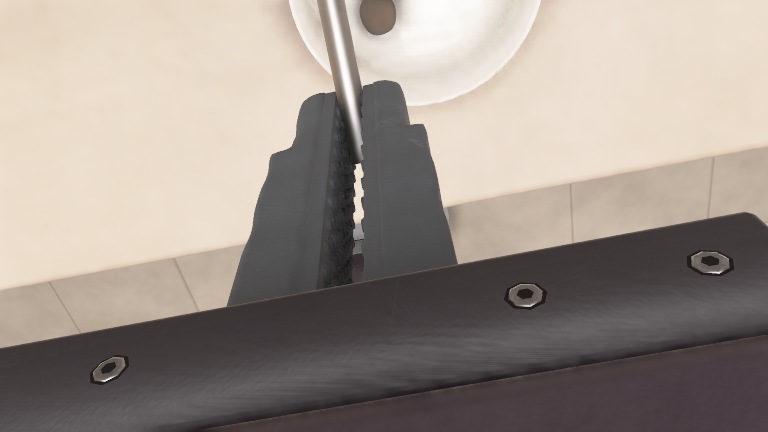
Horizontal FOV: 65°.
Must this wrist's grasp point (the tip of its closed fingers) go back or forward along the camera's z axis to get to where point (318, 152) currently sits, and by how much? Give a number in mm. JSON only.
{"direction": "back", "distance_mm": 41}

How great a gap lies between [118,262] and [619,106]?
1.373 ft

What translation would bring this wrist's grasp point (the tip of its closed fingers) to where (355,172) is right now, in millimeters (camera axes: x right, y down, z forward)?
(-14, -6, 286)

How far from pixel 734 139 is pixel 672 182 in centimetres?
91.8

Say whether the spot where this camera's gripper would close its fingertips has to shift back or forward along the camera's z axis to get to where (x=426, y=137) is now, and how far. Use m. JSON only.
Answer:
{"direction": "back", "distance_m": 0.045}

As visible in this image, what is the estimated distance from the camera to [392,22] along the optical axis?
1.266 ft

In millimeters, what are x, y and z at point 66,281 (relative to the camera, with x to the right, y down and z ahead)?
(-734, 151, 1398)

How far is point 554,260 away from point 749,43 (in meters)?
0.443

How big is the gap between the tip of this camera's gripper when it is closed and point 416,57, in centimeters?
24.0

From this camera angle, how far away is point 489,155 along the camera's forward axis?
1.526 ft

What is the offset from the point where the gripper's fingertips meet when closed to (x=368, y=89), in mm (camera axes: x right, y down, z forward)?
(3, -8, -11)

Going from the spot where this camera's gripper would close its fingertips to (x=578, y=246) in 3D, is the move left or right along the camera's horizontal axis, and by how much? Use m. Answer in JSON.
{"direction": "right", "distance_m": 0.032}

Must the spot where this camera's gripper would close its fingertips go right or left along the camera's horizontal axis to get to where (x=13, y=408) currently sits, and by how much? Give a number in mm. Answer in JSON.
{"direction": "left", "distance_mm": 36}

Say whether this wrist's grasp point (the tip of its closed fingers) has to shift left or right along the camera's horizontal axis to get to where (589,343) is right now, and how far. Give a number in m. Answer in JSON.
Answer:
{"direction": "right", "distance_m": 0.029}

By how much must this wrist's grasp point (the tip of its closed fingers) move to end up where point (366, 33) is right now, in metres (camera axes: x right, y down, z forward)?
(-0.004, -0.094, 0.219)

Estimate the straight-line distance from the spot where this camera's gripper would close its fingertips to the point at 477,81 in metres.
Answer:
0.218

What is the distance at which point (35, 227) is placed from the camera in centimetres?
48.6

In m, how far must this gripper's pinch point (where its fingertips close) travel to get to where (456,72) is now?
0.230

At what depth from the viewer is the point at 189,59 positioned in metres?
0.420

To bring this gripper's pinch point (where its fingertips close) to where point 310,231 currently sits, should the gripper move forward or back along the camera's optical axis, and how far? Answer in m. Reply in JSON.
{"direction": "back", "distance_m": 0.071}
